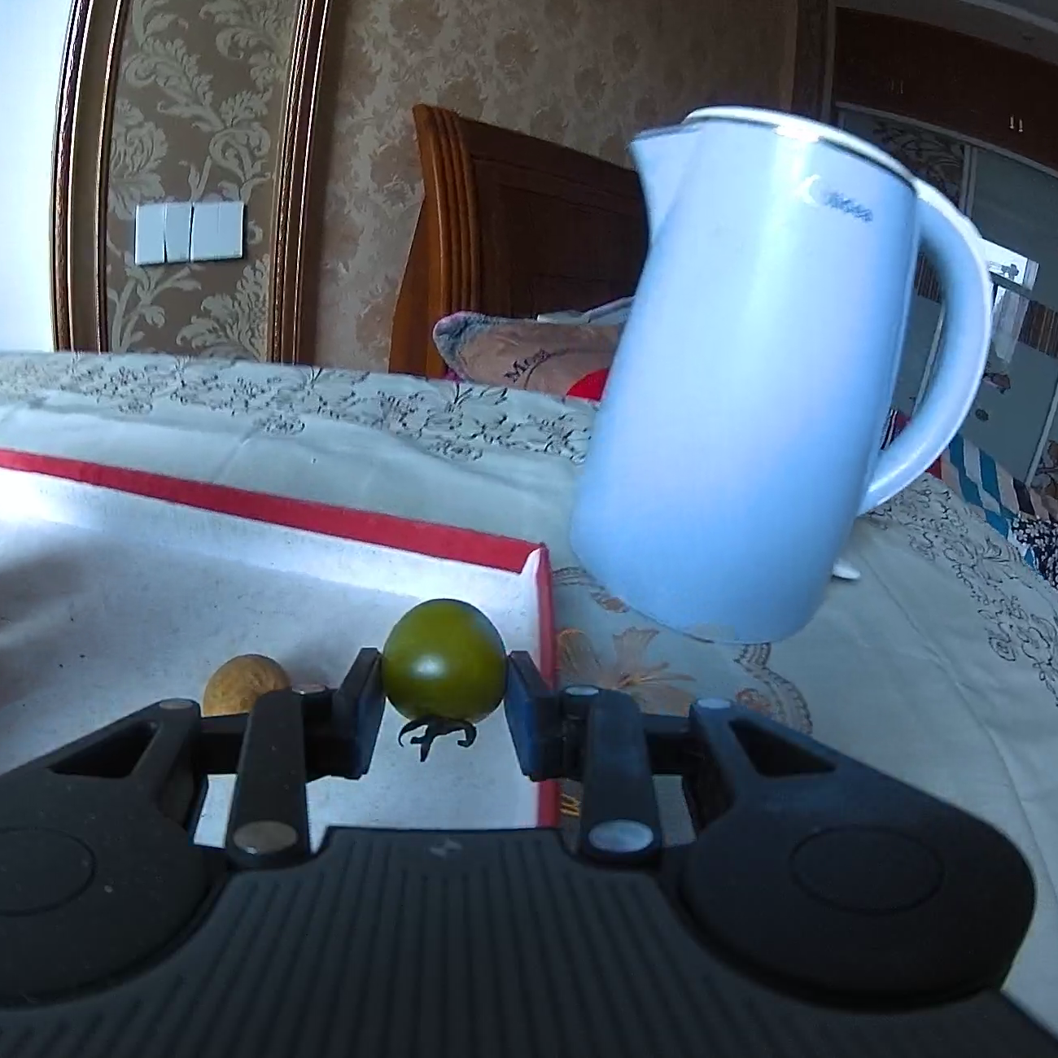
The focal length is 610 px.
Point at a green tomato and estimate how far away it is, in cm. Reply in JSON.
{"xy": [445, 655], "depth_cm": 13.3}
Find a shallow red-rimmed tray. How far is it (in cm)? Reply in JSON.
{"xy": [120, 585], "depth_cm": 23.5}
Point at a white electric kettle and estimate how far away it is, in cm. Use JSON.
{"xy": [735, 465], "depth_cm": 23.6}
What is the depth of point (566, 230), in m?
1.24
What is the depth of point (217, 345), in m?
0.92
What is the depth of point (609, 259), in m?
1.36
